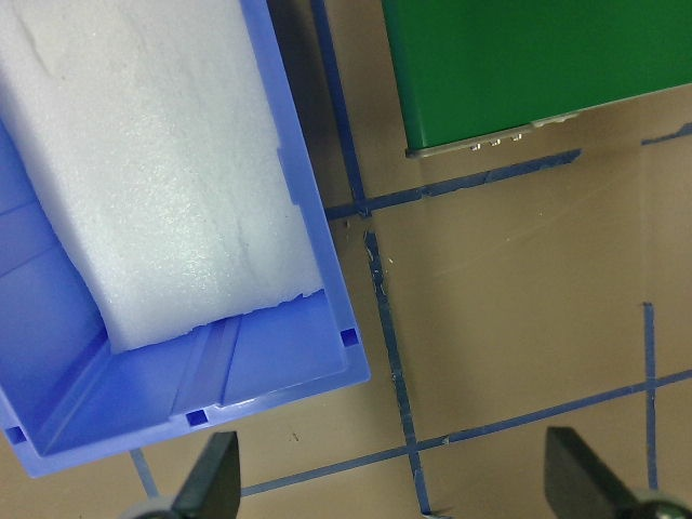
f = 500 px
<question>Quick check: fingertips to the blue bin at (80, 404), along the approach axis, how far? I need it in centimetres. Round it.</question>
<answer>16 cm or so.</answer>
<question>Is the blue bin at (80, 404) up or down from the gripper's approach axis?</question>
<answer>It's down in the gripper's frame.</answer>
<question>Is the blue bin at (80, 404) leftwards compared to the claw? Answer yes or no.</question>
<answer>Yes</answer>
